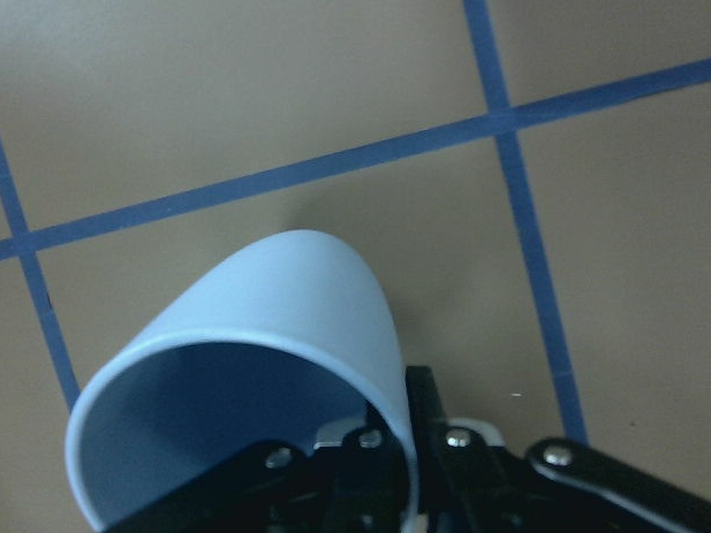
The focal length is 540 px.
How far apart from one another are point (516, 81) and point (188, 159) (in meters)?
0.151

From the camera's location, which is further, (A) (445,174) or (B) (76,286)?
(B) (76,286)

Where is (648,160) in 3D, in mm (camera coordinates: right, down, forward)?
(124, -45, 227)

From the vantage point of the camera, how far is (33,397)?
27.8 cm

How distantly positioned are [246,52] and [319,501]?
0.686 feet

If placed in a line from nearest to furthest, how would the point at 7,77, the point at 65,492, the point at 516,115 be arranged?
the point at 516,115
the point at 7,77
the point at 65,492

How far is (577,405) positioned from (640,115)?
0.427ft

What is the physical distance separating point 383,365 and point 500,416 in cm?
13.8

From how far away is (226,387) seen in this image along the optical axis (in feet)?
0.612

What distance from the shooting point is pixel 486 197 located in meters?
0.237

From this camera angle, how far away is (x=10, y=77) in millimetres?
255

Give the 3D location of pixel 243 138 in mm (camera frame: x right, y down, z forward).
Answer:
(-51, -58, 246)

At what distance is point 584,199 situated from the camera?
0.762 feet

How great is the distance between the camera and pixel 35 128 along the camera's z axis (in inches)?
10.13

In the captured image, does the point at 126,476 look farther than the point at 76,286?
No

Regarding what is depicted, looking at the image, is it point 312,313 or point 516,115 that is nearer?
point 312,313

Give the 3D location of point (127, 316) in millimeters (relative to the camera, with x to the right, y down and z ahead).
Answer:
(-112, 24, 265)

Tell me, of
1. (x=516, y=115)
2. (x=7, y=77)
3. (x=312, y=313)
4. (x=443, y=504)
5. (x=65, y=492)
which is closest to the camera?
(x=443, y=504)

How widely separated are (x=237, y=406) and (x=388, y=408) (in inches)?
3.29

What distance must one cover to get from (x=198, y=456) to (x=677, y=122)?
225 mm

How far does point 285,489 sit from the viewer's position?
0.103 m

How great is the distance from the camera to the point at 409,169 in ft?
0.786

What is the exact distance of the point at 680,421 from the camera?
24.0 centimetres
